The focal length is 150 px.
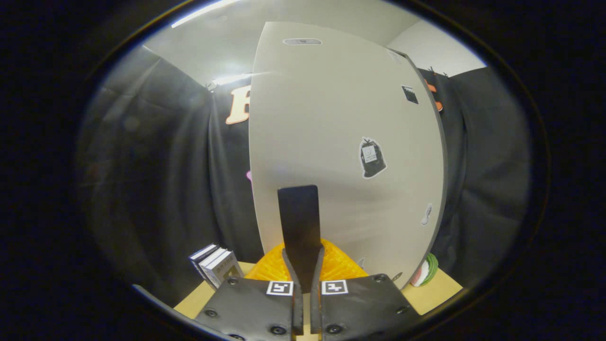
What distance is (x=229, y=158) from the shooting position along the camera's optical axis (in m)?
0.844

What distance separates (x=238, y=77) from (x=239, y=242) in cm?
134.2

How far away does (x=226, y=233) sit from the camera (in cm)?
84.3

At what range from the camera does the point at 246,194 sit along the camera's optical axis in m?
0.834

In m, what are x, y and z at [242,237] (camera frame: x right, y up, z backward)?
(-0.397, -0.429, -0.831)

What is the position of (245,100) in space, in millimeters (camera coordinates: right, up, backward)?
(-401, 567, -831)

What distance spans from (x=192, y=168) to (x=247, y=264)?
751mm

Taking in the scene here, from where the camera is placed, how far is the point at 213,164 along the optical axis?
848 mm

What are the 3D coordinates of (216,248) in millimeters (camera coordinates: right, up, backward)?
(-386, -352, -511)

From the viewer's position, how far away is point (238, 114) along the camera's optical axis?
2.751 ft

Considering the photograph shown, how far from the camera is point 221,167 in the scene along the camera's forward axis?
84.8cm

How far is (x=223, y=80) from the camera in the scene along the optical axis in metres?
0.866

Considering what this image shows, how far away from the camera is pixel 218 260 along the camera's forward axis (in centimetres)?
43.1

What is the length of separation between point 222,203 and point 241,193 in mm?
169

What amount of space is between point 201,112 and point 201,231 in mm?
903

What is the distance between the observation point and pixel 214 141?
33.73 inches

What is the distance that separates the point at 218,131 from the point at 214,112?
208 millimetres

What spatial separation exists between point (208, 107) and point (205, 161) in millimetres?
456
